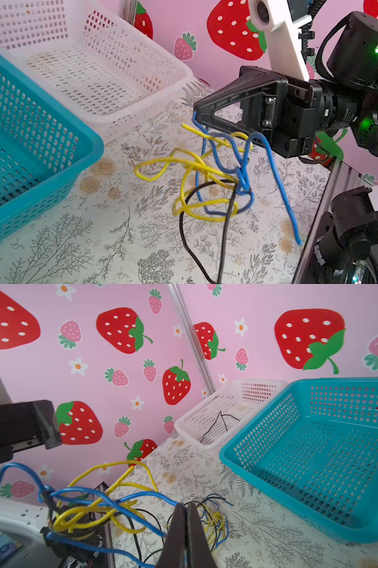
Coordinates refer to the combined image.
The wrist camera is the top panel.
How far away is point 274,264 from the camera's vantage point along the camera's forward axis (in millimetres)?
509

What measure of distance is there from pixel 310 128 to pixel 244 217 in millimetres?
327

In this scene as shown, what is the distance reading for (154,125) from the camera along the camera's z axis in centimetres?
66.8

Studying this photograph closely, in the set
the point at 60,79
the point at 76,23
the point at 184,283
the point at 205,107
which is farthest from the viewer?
the point at 76,23

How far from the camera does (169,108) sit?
72.3cm

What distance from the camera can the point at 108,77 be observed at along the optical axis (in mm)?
731

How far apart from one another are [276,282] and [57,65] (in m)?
0.596

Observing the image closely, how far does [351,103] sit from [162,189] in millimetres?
356

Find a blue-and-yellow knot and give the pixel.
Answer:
[211,176]

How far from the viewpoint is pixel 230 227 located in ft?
1.772

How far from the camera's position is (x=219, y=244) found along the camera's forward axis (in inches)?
20.22

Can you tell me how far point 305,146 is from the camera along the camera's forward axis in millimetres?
272

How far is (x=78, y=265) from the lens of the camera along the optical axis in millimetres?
448

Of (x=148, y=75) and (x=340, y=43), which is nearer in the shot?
(x=340, y=43)

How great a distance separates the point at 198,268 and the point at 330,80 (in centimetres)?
32.5

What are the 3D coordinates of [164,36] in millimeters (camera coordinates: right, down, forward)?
(-65, -292, 929)

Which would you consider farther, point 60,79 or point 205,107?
point 60,79

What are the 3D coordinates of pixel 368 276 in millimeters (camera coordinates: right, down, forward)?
(340, 240, 523)

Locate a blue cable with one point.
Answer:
(213, 138)
